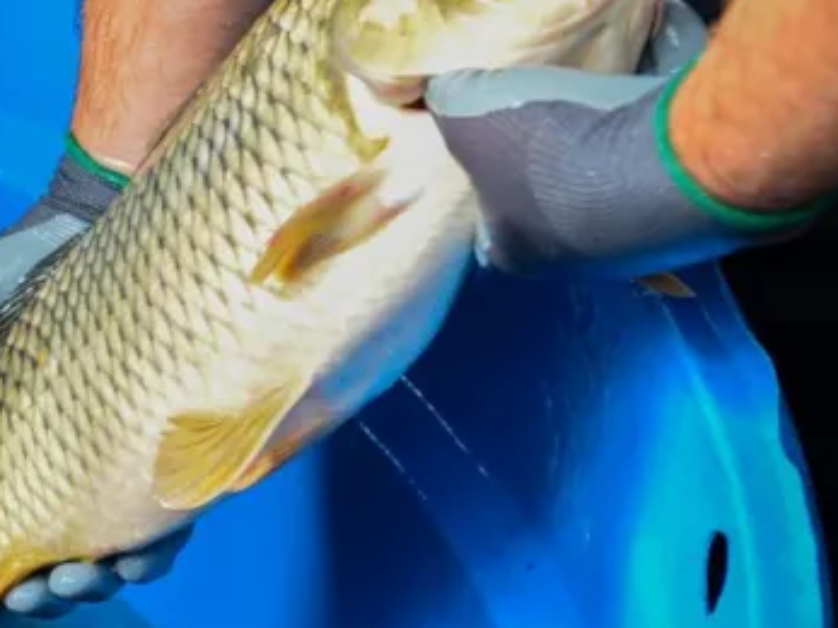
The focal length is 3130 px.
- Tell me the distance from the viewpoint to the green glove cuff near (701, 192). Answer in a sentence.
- The distance from the camera to the green glove cuff near (701, 192) is 1117 millimetres.
